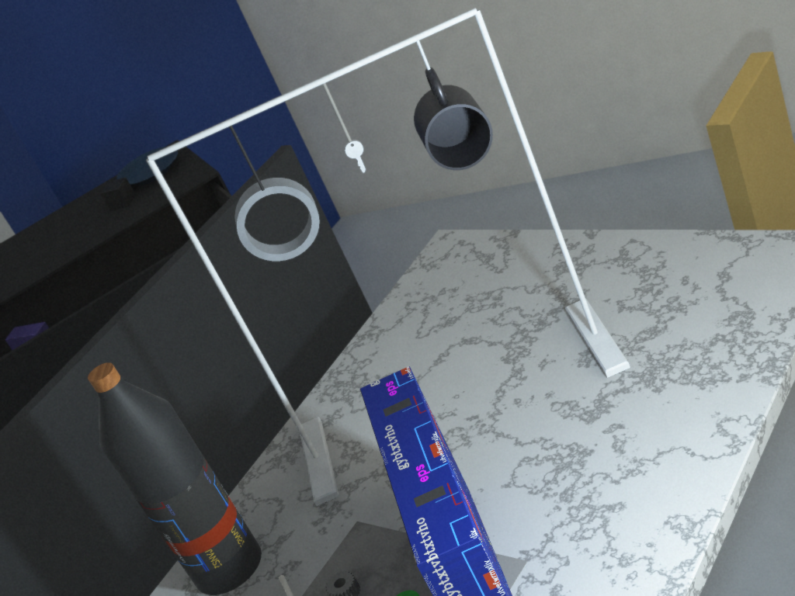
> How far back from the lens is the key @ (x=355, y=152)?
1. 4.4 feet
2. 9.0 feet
1
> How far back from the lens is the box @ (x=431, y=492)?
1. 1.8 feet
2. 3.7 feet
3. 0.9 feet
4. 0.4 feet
2
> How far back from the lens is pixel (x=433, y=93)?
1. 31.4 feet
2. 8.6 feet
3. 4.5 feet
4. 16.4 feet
3
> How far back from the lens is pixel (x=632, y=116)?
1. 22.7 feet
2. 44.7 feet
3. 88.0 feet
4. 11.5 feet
4
